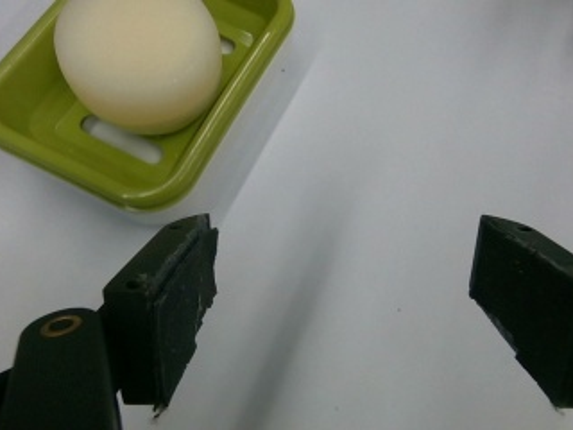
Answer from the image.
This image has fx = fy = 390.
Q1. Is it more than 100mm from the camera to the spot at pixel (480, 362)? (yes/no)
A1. Yes

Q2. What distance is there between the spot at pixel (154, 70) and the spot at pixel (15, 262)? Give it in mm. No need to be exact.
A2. 105mm

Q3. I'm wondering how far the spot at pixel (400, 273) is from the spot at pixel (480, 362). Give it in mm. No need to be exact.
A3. 56mm

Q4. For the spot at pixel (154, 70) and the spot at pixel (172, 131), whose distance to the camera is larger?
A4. The spot at pixel (172, 131)

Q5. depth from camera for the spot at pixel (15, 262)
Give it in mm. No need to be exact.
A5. 178mm

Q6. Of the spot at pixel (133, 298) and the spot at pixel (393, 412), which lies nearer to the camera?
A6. The spot at pixel (133, 298)

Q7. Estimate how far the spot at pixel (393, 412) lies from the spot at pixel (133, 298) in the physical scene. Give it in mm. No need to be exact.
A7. 147mm

